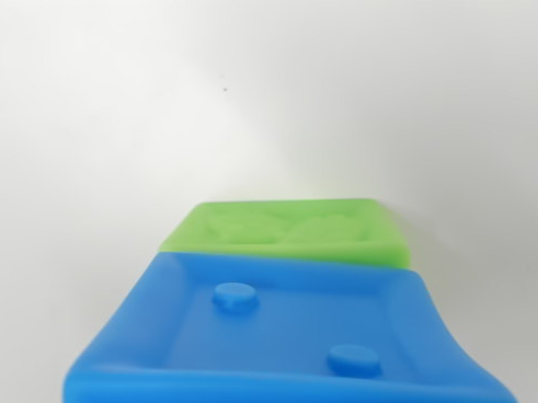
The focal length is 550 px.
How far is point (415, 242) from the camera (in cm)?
17.0
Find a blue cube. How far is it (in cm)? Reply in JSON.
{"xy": [290, 383], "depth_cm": 6.9}
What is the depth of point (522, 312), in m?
0.177
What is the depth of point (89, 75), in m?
0.157
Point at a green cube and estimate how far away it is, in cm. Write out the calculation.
Position in the image: (290, 232)
Edge pixels: (183, 220), (403, 235)
Apparent size = sqrt((403 - 183)^2 + (235 - 220)^2) = 221 px
Real size: about 5.5 cm
Distance from the camera = focal length * real size / apparent size = 550 * 5.5 / 221 = 13.7 cm
